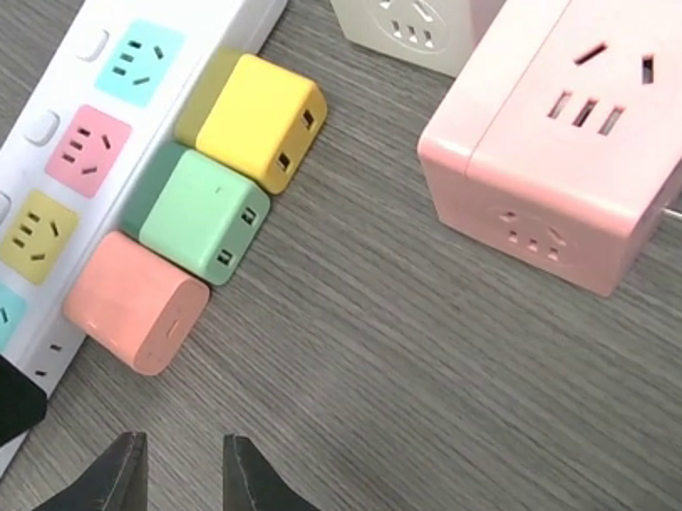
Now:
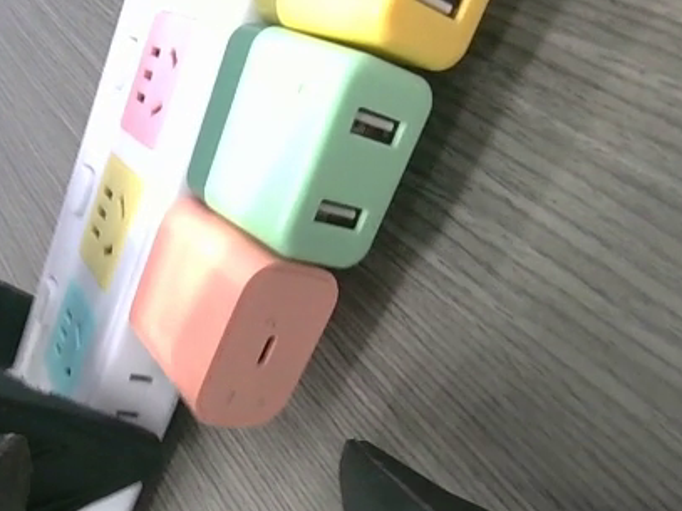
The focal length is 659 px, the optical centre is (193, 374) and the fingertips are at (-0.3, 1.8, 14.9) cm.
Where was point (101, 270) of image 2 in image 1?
[30, 271]
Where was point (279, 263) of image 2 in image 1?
[190, 279]
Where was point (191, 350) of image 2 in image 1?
[133, 325]
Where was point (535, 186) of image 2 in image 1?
[321, 248]
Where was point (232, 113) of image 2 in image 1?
[164, 191]
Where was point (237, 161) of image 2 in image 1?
[169, 220]
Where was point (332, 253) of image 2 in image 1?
[217, 277]
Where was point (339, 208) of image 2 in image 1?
[225, 254]
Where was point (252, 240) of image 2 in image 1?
[173, 264]
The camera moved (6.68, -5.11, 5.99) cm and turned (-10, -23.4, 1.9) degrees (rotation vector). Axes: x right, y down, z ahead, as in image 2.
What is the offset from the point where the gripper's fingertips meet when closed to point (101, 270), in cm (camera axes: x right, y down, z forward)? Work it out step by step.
In image 1: (30, 271)
Lens distortion: small
Without the rotation = (30, 271) rotated by (10, 23.4, -1.9) degrees = (298, 151)
Disparity in x = 298 − 101 = 197 px
Pixels from centre = 298 − 193 = 105 px
Depth = (focal length × move right − pixels from centre × move ahead) / disparity = (659 × 6.68 − 105 × 5.99) / 197 = (4402.12 − 628.95) / 197 = 3773.17 / 197 = 19.2 cm
Right of the camera = (x − centre x) × depth / focal length = (101 − 193) × 19.2 / 659 = -2.7 cm
Down from the camera = (y − centre y) × depth / focal length = (270 − 374) × 19.2 / 659 = -3.0 cm
From the fingertips = (right, down, depth) − fingertips = (-2.7, -3.0, 19.2) − (-0.3, 1.8, 14.9) = (-2.4, -4.8, 4.3) cm
Between the fingers? no
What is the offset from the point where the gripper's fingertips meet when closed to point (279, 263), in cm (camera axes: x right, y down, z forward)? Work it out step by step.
In image 1: (190, 279)
Lens distortion: small
Without the rotation = (190, 279) rotated by (10, 23.4, -1.9) degrees = (476, 137)
Disparity in x = 476 − 279 = 197 px
Pixels from centre = 476 − 193 = 283 px
Depth = (focal length × move right − pixels from centre × move ahead) / disparity = (659 × 6.68 − 283 × 5.99) / 197 = (4402.12 − 1695.17) / 197 = 2706.95 / 197 = 13.7 cm
Right of the camera = (x − centre x) × depth / focal length = (279 − 193) × 13.7 / 659 = 1.8 cm
Down from the camera = (y − centre y) × depth / focal length = (263 − 374) × 13.7 / 659 = -2.3 cm
From the fingertips = (right, down, depth) − fingertips = (1.8, -2.3, 13.7) − (-0.3, 1.8, 14.9) = (2.1, -4.1, -1.2) cm
Between the fingers? no
